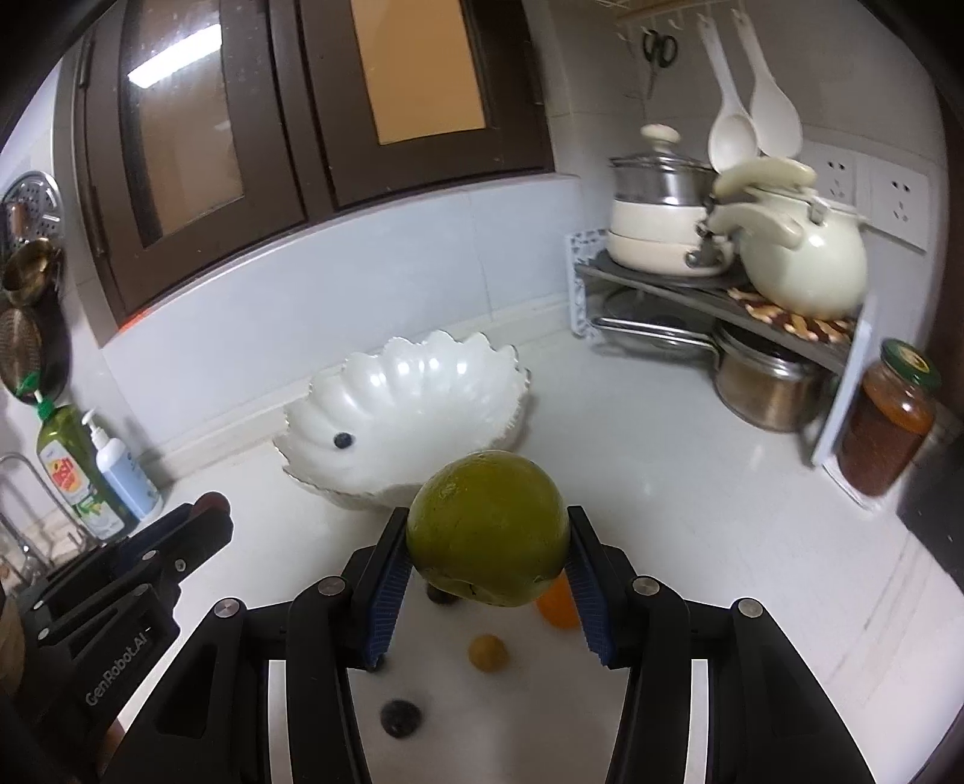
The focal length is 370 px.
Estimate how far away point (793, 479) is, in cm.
27.6
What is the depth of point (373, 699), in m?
0.197
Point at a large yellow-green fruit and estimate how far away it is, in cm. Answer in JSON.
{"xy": [487, 534], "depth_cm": 8.9}
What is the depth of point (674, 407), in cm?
39.9
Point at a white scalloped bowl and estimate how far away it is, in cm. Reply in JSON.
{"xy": [416, 406], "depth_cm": 47.0}
